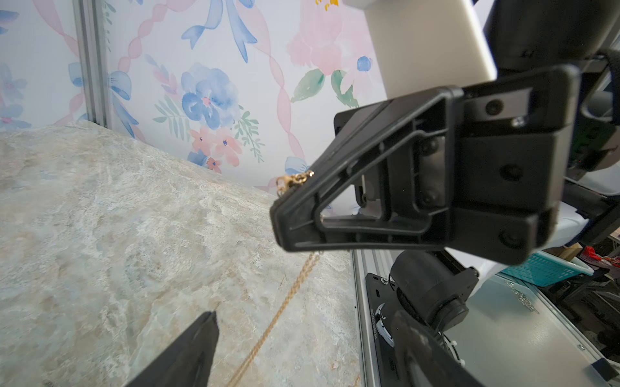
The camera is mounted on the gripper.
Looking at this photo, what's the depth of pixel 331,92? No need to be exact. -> Seen from the camera, pixel 331,92 lies at a depth of 0.48 metres.
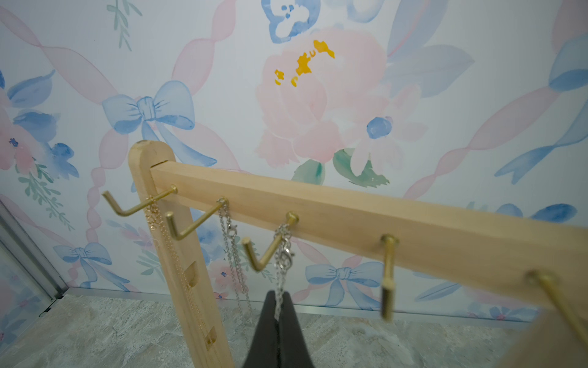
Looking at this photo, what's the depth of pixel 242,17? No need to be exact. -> Seen from the camera, pixel 242,17 lies at a depth of 0.24 metres.
